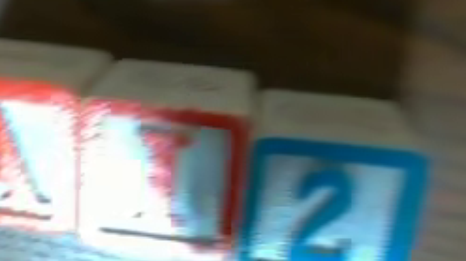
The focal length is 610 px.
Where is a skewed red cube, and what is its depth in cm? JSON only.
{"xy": [168, 111], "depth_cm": 10.3}
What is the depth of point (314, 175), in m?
0.10
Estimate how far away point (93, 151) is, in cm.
10.8
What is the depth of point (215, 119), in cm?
10.2
